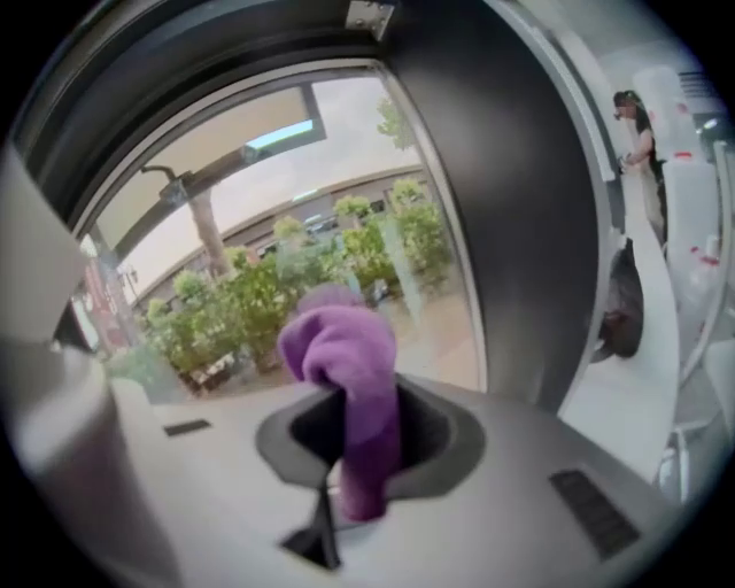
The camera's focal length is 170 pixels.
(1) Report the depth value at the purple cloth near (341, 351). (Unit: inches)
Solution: 3.6 inches
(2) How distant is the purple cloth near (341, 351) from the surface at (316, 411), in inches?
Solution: 1.3 inches
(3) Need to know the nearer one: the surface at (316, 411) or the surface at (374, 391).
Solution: The surface at (316, 411)
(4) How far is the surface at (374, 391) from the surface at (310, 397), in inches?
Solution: 1.4 inches
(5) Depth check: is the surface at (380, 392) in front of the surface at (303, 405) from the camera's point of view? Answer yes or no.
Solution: No
